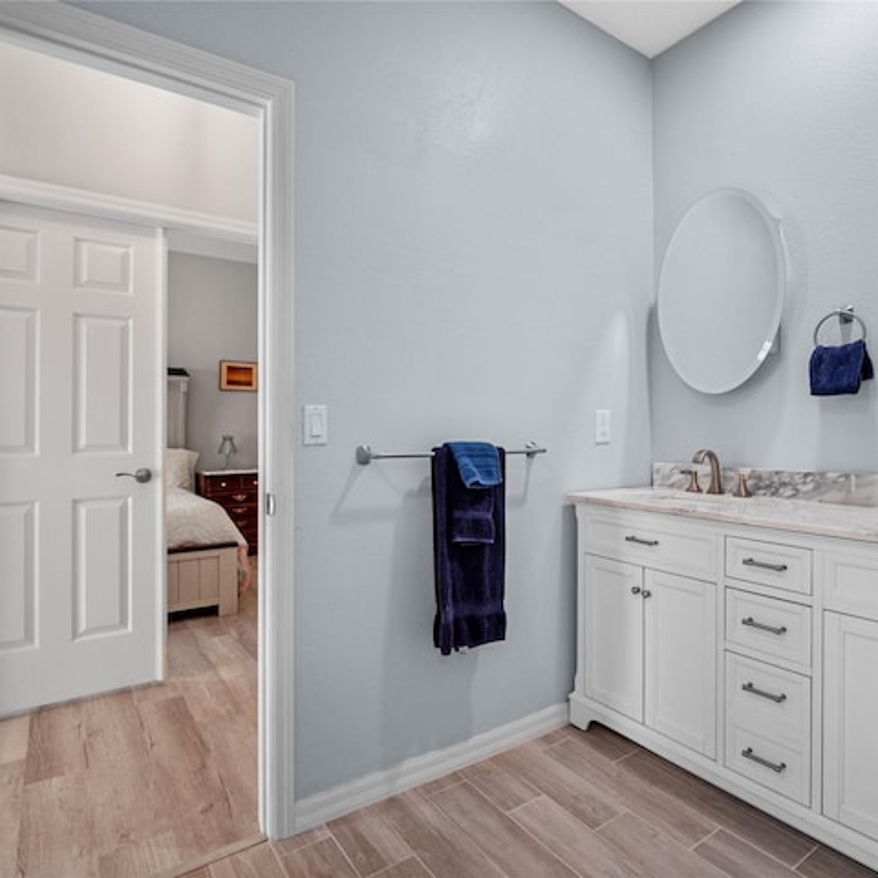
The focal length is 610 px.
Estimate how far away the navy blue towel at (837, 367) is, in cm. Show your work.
Edges: (808, 368), (873, 368)
Actual size ≈ 21.5 cm
Apparent size = 873 − 808 = 65 px
Depth = focal length × actual size / apparent size = 610 × 21.5 / 65 = 201.8 cm
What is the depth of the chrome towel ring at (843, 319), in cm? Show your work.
Edges: (814, 329), (867, 329)
Actual size ≈ 18.0 cm
Apparent size = 867 − 814 = 53 px
Depth = focal length × actual size / apparent size = 610 × 18.0 / 53 = 207.2 cm
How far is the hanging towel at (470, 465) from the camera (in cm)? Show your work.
Edges: (448, 450), (501, 450)
Actual size ≈ 17.3 cm
Apparent size = 501 − 448 = 53 px
Depth = focal length × actual size / apparent size = 610 × 17.3 / 53 = 199.1 cm
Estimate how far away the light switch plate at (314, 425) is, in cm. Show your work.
Edges: (315, 404), (315, 446)
Actual size ≈ 12.3 cm
Apparent size = 446 − 404 = 42 px
Depth = focal length × actual size / apparent size = 610 × 12.3 / 42 = 178.6 cm
